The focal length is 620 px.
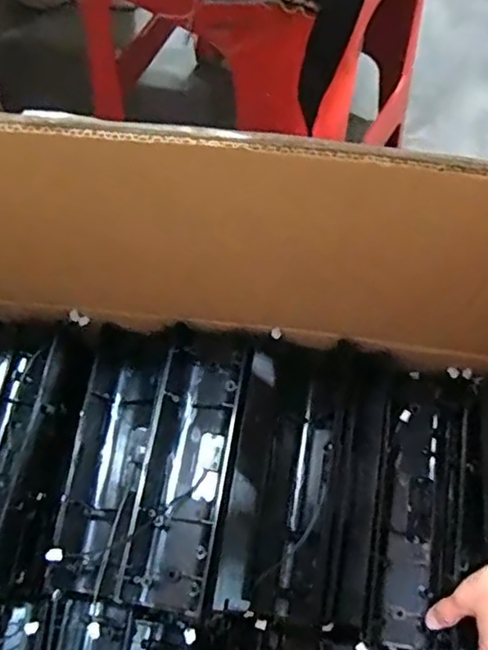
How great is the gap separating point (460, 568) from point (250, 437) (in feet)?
0.717

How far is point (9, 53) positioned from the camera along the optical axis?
3.504 feet

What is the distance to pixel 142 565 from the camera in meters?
0.507

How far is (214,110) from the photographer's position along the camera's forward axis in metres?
1.083

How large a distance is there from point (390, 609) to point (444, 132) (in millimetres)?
747

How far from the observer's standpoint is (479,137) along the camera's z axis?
39.26 inches

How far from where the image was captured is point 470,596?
462 millimetres

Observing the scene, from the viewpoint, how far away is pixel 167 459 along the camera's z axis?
0.552m

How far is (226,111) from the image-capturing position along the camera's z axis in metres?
1.088

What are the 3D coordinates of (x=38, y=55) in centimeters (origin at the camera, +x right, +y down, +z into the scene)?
(-33.9, -44.1, 107.8)

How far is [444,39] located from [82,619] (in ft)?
3.412

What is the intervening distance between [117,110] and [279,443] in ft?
1.378

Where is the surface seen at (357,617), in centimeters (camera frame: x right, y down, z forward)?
(9.9, 25.5, 51.3)

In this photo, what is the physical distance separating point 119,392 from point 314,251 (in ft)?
0.763

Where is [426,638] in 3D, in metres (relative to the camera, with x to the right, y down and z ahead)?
(0.163, 0.281, 0.525)

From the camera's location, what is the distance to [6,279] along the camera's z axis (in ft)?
1.848

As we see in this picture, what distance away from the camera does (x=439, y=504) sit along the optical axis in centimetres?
56.1
